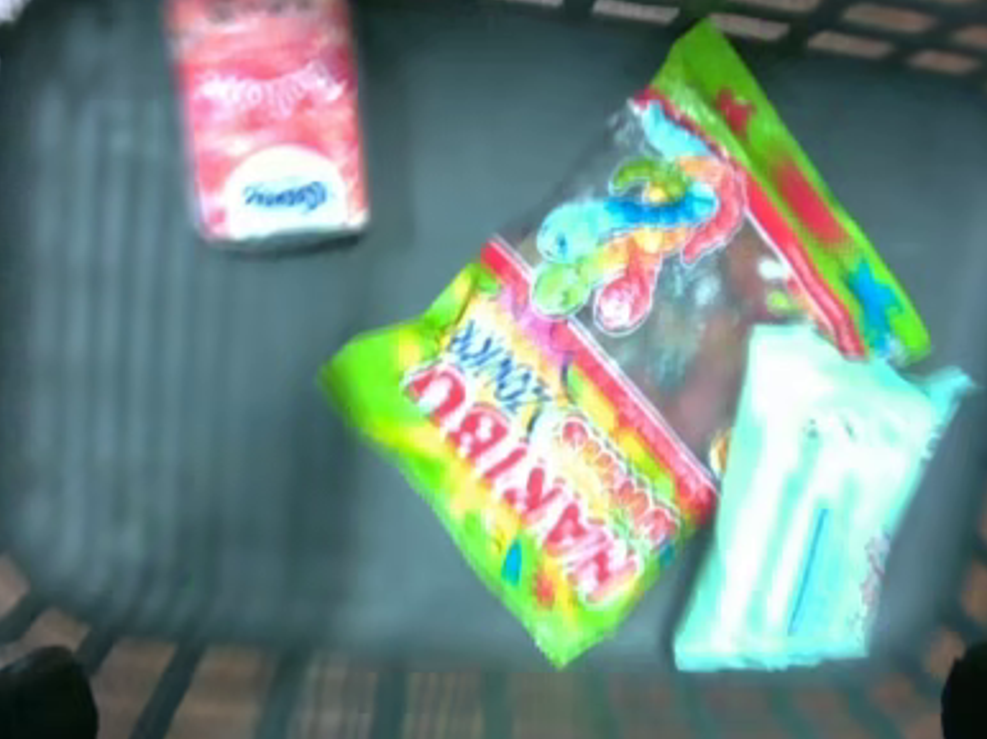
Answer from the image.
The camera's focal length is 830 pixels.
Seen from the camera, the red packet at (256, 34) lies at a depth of 24.7 cm.
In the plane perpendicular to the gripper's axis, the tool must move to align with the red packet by 8.0 cm left and 6.1 cm up.
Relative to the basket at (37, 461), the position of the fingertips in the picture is lower.
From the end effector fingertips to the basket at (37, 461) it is 25.7 cm.
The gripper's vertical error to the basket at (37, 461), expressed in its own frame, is 7.5 cm down.
